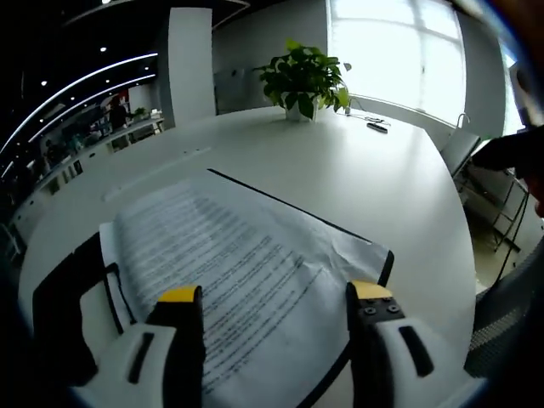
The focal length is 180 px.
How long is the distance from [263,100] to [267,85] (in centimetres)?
227.0

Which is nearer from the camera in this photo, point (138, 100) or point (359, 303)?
point (359, 303)

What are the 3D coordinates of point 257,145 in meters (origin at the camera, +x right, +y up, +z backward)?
(-0.040, 0.139, -0.411)

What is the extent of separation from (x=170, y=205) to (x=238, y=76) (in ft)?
10.446

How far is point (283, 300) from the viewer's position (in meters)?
0.112

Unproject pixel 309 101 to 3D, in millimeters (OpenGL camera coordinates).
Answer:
(123, 357, -543)

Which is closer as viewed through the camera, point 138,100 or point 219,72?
point 219,72

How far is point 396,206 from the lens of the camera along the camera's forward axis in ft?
0.686

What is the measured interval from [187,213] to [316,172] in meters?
0.206

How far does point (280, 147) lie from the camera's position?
39.5 cm

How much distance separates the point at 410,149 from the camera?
0.449 meters

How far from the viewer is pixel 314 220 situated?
6.98 inches

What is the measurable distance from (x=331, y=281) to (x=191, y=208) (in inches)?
6.85

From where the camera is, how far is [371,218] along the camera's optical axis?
0.193 m

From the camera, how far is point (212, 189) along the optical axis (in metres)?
0.241

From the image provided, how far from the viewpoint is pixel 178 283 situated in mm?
119

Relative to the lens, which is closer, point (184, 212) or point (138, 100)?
point (184, 212)
